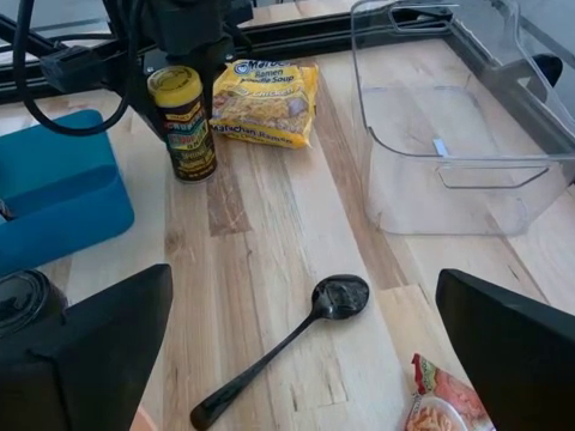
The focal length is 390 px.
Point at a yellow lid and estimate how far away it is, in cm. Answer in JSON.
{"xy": [175, 87], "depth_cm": 33.6}
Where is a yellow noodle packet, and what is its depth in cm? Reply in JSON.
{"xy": [265, 102], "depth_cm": 42.6}
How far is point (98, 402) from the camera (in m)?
0.07
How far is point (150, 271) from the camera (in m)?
0.10
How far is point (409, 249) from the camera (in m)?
0.35
